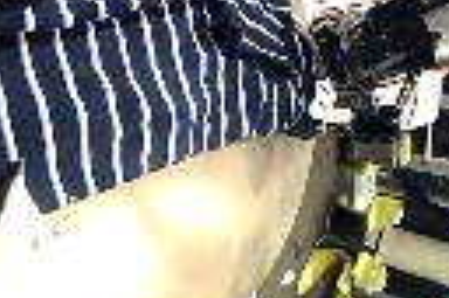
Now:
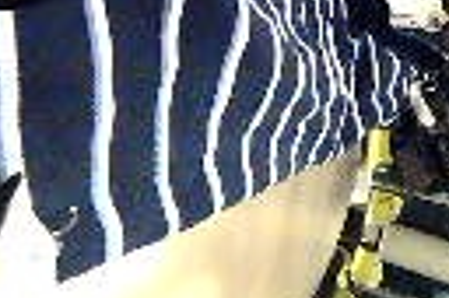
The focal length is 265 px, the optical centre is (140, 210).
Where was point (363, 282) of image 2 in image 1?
[365, 286]
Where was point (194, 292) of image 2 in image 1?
[133, 255]
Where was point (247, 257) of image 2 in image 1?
[171, 240]
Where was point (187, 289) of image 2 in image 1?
[127, 252]
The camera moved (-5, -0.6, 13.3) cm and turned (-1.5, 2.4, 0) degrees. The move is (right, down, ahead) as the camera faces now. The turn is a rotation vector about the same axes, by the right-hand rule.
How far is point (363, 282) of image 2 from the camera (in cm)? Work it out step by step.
Match in image 1: (365, 286)
Lens distortion: too large to triangulate
Depth by eye: about 262.7 cm
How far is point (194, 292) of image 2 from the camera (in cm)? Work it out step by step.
Match in image 1: (133, 255)
Lens distortion: small
Corrected for the turn = (133, 255) rotated by (1.5, -2.4, 0) degrees = (122, 248)
Parallax in x = 122 - 194 = -72 px
Pixels from centre = 122 - 140 = -18 px
Depth = (focal length * move right - pixels from centre * move ahead) / parallax = (265 * (-5) - (-18) * 13.3) / (-72) = (-1325 - (-239.4)) / (-72) = -1085.6 / (-72) = 15.1 cm
